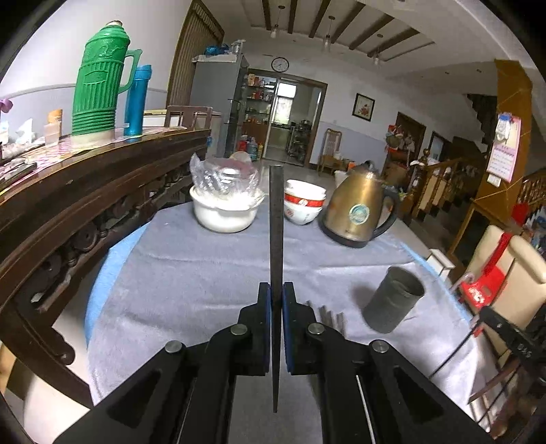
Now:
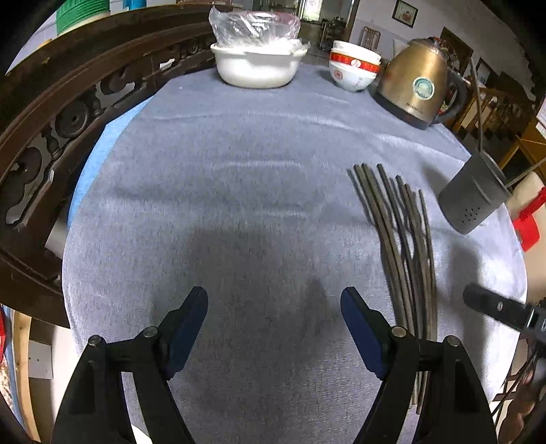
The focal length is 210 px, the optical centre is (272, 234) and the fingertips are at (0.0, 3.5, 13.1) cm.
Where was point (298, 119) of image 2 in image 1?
[254, 266]
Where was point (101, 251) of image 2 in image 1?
[122, 353]
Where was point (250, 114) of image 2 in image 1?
[219, 262]
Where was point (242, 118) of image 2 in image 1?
[213, 266]
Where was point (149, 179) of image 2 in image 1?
[152, 310]
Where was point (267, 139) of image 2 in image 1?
[230, 287]
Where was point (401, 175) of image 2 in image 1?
[327, 304]
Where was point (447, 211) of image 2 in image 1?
[370, 319]
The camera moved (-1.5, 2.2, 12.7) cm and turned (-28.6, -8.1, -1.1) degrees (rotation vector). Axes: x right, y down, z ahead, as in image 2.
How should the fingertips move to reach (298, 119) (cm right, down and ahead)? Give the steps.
Same point in image 1: (254, 266)
Lens distortion: too large to triangulate
Depth by eye ≈ 27.0 cm
Right of the camera ≈ 3.8 cm
Down from the camera ≈ -16.7 cm
Offset = (right, down, depth) - fingertips = (3.8, -16.7, 27.0) - (0.0, 3.5, 13.1) = (3.8, -20.2, 13.9) cm
Between the fingers? no
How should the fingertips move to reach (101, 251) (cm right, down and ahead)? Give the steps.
Same point in image 1: (122, 353)
Lens distortion: too large to triangulate
Depth by eye ≈ 14.2 cm
Right of the camera ≈ -15.4 cm
Down from the camera ≈ 1.6 cm
Offset = (right, down, depth) - fingertips = (-15.4, 1.6, 14.2) - (0.0, 3.5, 13.1) = (-15.4, -1.9, 1.1) cm
Between the fingers? no
